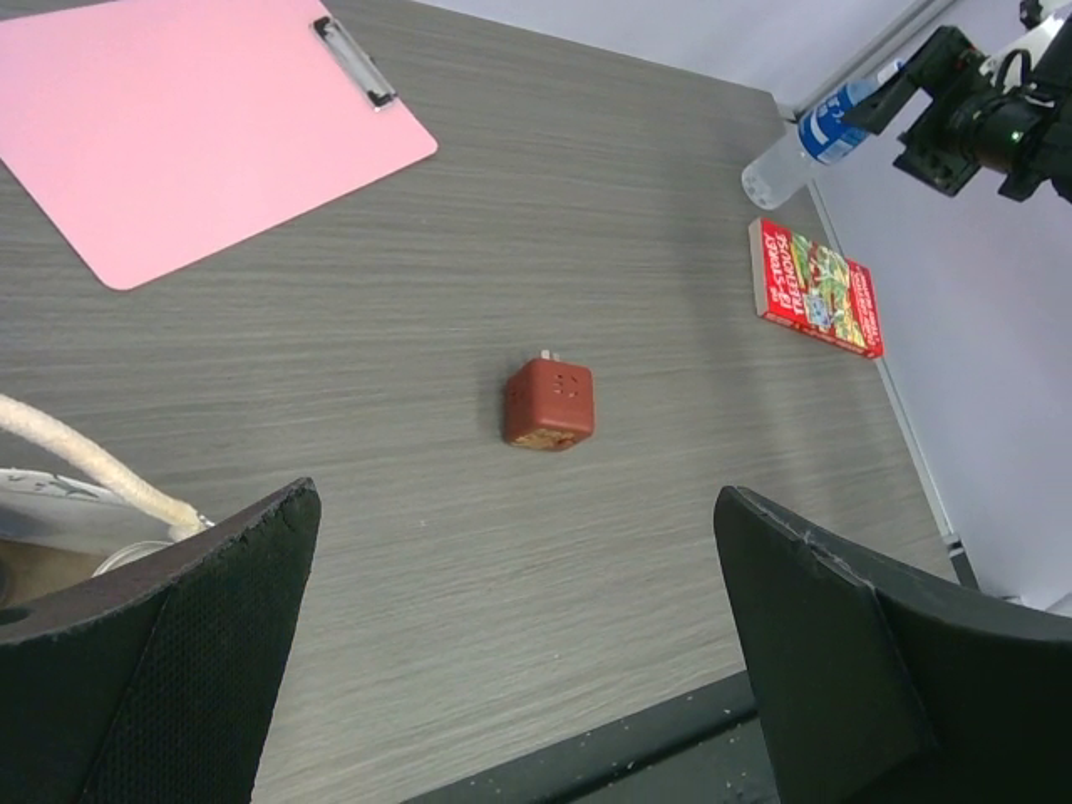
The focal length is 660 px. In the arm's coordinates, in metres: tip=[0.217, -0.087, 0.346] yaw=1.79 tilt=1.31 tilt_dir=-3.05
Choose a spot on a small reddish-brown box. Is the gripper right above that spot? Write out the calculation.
Small reddish-brown box: at (548, 394)
Where the gripper would land: (296, 614)
Offset right in the image ≈ 0.155 m
Offset up in the image ≈ 0.164 m
Image right, in the arm's axes = (cos(yaw), sin(yaw)) = (cos(1.79), sin(1.79)) = (-0.217, 0.976)
Image up, in the arm's axes = (-sin(yaw), cos(yaw)) = (-0.976, -0.217)
Move = offset right * image right + offset up * image up = 0.155 * (-0.217, 0.976) + 0.164 * (-0.976, -0.217) = (-0.194, 0.116) m
New position = tip + move = (0.217, -0.087) + (-0.194, 0.116) = (0.023, 0.029) m
Distance to move = sqrt((-0.194)^2 + 0.116^2) = 0.226 m
Lined up (within 0.02 m)? 0.226 >= 0.02, so no
